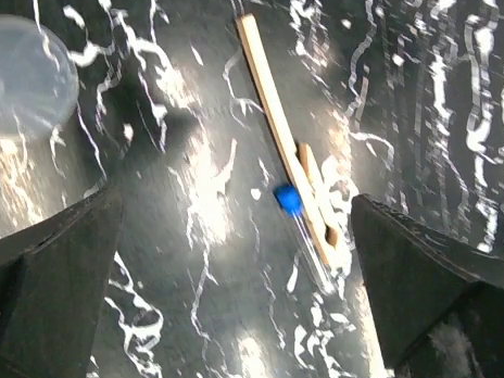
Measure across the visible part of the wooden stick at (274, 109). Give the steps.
Actual size ≈ 17.3 cm
Edges: (242, 16), (328, 264)
Apparent size = √((328 − 242)² + (264 − 16)²) = 262 px
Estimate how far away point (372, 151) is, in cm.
30.1
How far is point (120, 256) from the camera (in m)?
0.255
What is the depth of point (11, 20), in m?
0.213
